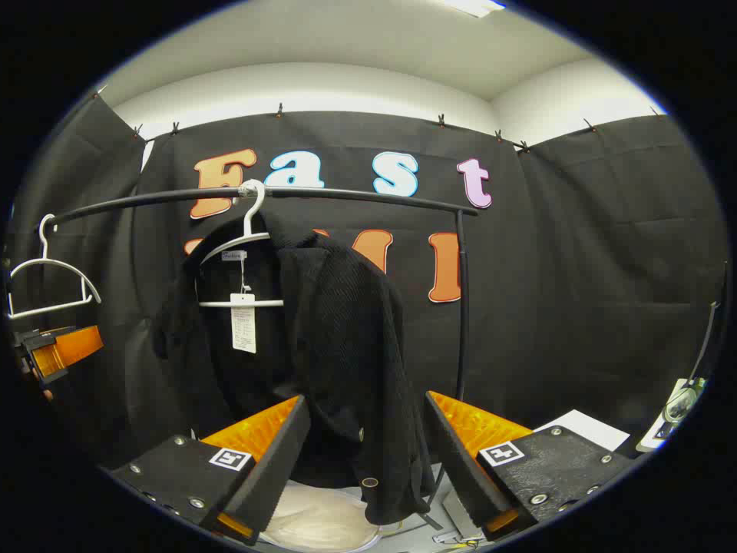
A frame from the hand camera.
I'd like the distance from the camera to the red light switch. No red light switch in view, so I can't say.
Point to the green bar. I can't answer that: there isn't a green bar in the photo.
